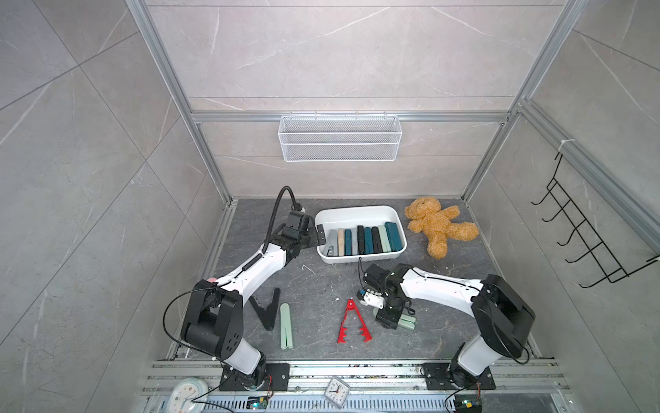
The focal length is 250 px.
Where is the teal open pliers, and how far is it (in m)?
(367, 231), 1.067 m
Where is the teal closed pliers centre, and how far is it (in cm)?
(347, 247), 100.8 cm
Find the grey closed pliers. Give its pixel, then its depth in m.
(354, 233), 1.050 m
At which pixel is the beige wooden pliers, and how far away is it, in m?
(341, 231), 1.059 m
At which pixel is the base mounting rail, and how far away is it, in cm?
(350, 387), 74.2 cm
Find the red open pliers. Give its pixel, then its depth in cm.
(351, 305), 87.3 cm
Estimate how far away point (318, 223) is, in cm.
110.8
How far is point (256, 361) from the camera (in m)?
0.639
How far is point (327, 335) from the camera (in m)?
0.832
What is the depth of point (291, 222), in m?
0.691
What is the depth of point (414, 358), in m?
0.792
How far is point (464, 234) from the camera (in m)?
0.940
